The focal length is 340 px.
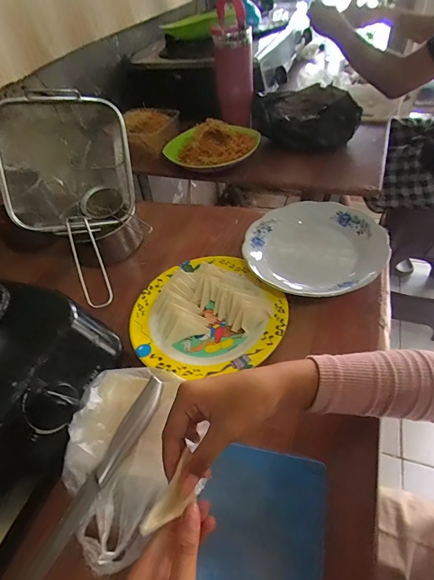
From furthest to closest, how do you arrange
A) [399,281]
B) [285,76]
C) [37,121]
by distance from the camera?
1. [399,281]
2. [285,76]
3. [37,121]

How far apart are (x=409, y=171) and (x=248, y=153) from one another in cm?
57.0

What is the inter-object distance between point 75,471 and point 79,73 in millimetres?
1006

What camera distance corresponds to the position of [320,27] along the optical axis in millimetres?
967

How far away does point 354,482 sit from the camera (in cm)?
39.9

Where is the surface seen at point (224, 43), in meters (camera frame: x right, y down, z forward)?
(0.017, -0.560, 0.782)

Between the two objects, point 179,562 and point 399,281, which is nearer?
point 179,562

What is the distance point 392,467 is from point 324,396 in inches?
38.04

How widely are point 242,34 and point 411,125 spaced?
0.65 meters

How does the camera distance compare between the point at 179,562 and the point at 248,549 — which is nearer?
the point at 179,562

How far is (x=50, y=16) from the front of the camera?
82.0 centimetres

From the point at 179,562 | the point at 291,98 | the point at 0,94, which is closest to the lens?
the point at 179,562

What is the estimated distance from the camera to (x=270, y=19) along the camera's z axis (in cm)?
123.3

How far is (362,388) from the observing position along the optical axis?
1.042ft

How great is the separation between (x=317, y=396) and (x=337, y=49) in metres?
0.98

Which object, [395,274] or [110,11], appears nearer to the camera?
[110,11]

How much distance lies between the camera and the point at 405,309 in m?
1.28

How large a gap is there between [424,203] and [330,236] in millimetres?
677

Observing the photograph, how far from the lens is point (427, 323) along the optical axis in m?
1.29

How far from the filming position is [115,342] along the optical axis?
0.45m

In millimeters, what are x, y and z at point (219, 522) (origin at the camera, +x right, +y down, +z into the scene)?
(2, 213, 315)

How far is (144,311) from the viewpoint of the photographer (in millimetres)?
509

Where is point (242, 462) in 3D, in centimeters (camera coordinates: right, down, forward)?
(2.5, 17.3, 34.4)
